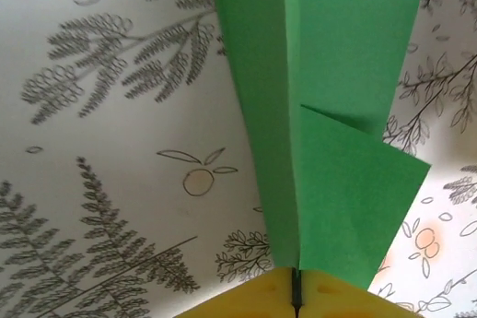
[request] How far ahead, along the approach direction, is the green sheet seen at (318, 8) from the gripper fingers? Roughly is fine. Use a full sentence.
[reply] The along-axis distance from the fingertips to the green sheet seen at (318, 8) works out to 2 in.
